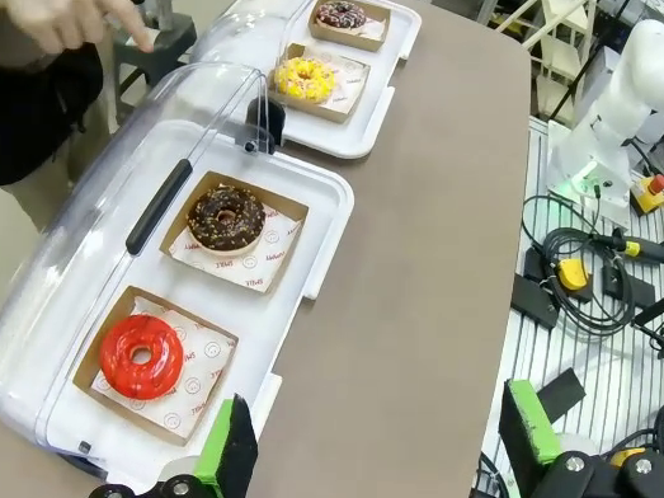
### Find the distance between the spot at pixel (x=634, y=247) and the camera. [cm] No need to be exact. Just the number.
82

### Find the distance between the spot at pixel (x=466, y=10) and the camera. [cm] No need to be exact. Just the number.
255

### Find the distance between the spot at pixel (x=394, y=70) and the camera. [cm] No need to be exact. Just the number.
78

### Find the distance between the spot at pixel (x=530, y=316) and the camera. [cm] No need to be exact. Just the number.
74

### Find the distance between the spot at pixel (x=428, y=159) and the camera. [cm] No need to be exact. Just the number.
69

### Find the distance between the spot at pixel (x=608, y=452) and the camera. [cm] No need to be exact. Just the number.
61

